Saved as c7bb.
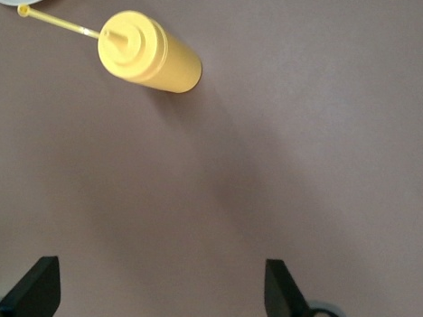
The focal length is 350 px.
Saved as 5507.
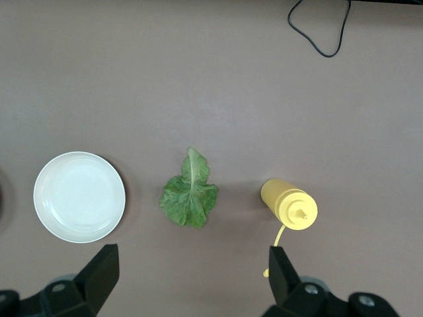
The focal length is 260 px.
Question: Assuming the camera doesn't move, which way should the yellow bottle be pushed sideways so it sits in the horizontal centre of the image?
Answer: Left

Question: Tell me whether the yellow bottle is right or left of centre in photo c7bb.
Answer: Left

